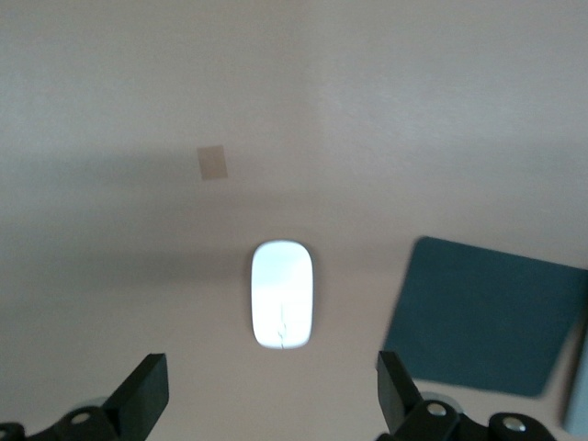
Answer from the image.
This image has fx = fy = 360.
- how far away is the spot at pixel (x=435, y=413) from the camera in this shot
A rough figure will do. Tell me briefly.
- The depth is 4 inches.
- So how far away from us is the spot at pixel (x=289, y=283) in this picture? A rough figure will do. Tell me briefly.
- That's 14 inches.
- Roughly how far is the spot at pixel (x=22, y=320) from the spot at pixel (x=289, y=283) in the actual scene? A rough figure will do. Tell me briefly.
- My estimate is 11 inches.
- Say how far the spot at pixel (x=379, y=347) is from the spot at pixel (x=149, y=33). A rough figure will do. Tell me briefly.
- Close to 15 inches.
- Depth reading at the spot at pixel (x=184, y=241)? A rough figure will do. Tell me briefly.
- That's 14 inches.
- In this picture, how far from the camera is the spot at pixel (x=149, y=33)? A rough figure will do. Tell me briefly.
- 12 inches, roughly.
